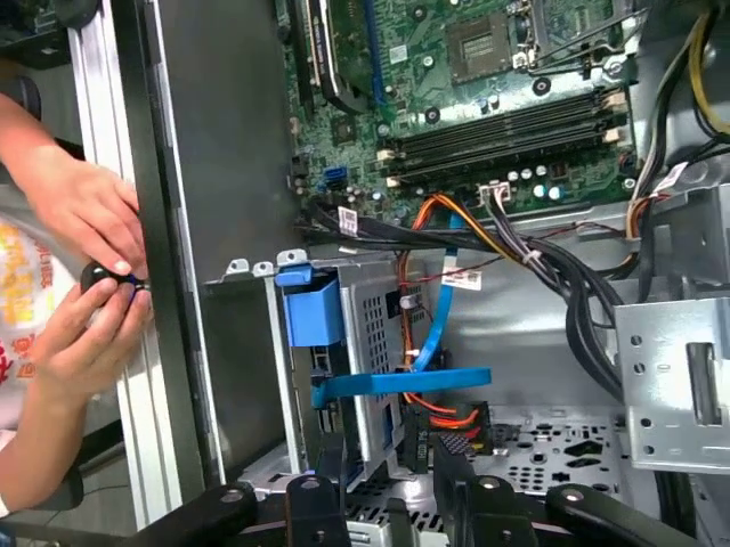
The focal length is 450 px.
The distance between the camera and the disk at (363, 331) comes out to 238 mm.
Seen from the camera, the spot at (161, 47) lies at a depth of 235 mm.
From the lens, the spot at (534, 203) is about 302 mm away.
Of the spot at (495, 307) and the spot at (491, 450), the one with the larger depth is the spot at (495, 307).
